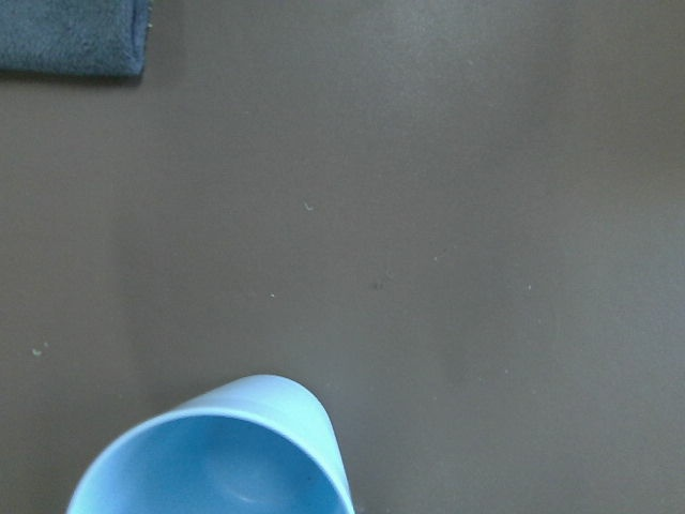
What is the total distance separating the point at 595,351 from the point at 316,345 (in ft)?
0.39

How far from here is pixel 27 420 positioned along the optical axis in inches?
8.26

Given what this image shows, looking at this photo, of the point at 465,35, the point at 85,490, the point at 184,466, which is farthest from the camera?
the point at 465,35

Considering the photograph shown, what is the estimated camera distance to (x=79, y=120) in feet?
0.70

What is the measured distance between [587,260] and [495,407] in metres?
0.07

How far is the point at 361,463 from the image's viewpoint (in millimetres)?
208

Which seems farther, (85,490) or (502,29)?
(502,29)

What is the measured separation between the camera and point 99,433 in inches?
8.24

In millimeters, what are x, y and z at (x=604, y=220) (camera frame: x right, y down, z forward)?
(110, -15, 209)

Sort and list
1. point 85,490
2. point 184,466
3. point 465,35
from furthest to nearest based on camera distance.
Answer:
1. point 465,35
2. point 184,466
3. point 85,490

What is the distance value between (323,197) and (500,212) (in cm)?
7.5

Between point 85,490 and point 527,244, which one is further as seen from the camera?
point 527,244

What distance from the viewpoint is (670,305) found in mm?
208

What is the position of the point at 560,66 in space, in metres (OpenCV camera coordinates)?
(0.092, -0.080, 0.211)

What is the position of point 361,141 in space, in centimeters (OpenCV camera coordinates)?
(0.7, -4.8, 21.1)

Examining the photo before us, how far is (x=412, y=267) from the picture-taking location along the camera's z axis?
21.0 cm

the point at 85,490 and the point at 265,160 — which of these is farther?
the point at 265,160

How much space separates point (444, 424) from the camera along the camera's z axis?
0.21 meters

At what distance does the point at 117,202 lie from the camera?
0.21m

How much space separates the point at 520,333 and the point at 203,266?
137 millimetres

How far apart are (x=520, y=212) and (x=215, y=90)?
0.14 metres

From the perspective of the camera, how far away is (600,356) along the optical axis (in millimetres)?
208

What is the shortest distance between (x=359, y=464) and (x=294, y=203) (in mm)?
113
